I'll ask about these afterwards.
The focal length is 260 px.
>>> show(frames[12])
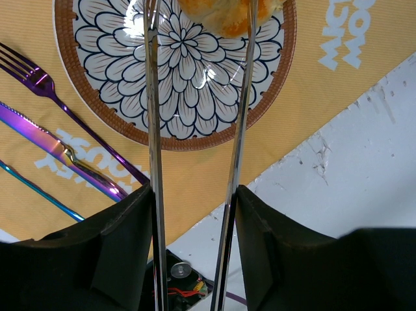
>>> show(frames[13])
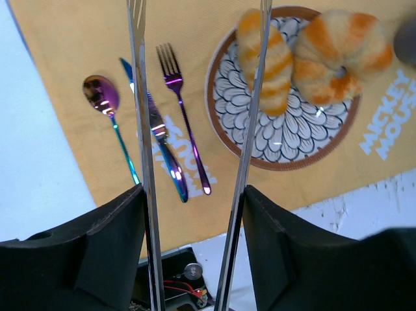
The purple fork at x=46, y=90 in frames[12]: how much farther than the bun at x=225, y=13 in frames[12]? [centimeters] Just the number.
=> 4.0
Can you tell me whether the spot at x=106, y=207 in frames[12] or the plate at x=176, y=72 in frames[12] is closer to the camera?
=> plate at x=176, y=72 in frames[12]
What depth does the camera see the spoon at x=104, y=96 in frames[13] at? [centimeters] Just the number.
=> 31.9
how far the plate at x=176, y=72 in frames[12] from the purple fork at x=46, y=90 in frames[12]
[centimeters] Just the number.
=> 12.9
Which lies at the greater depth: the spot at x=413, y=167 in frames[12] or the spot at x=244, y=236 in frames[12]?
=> spot at x=413, y=167 in frames[12]
